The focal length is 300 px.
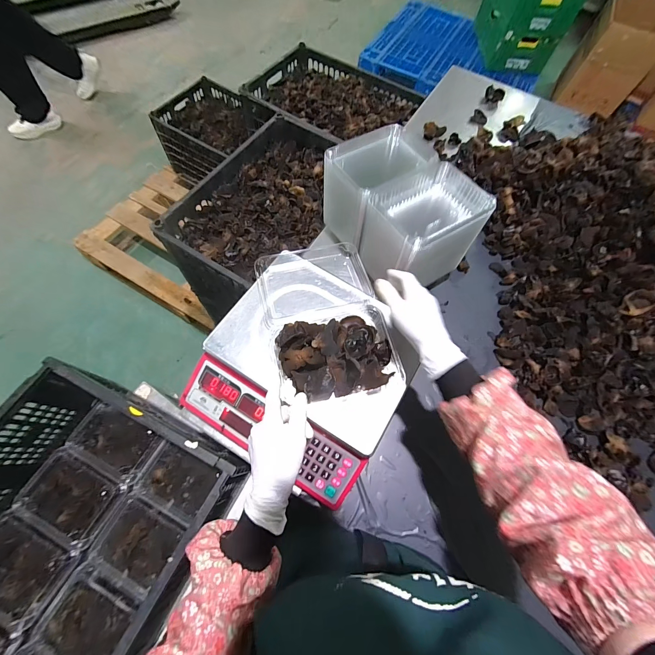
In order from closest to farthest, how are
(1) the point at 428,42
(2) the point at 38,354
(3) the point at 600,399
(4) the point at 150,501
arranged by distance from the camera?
1. (3) the point at 600,399
2. (4) the point at 150,501
3. (2) the point at 38,354
4. (1) the point at 428,42

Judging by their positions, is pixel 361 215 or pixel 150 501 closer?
pixel 361 215

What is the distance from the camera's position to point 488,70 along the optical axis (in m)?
2.04

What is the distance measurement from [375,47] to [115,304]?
2.31 m

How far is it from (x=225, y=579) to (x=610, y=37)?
9.662ft

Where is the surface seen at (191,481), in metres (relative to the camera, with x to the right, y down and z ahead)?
(-0.282, 0.320, 0.627)

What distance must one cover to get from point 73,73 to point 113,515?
225.3 cm

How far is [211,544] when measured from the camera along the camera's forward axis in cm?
30.9

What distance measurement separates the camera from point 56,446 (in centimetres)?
61.9

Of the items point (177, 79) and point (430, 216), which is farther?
point (177, 79)

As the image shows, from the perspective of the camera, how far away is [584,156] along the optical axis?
24.65 inches

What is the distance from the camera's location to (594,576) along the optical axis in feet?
0.78

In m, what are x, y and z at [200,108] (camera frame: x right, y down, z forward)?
(-0.573, -0.987, 1.363)

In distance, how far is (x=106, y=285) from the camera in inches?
55.34

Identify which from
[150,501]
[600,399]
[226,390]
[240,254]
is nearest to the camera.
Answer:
[226,390]

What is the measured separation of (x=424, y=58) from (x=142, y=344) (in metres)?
2.52

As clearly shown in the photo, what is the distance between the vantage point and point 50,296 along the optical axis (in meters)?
1.36

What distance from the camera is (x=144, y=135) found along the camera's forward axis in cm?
185.8

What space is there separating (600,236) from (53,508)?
121.3 cm

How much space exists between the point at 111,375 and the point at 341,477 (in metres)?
1.25

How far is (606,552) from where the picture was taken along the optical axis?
239 millimetres

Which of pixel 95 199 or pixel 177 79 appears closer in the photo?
pixel 95 199

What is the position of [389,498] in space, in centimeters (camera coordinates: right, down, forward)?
(9.9, 27.0, 47.9)
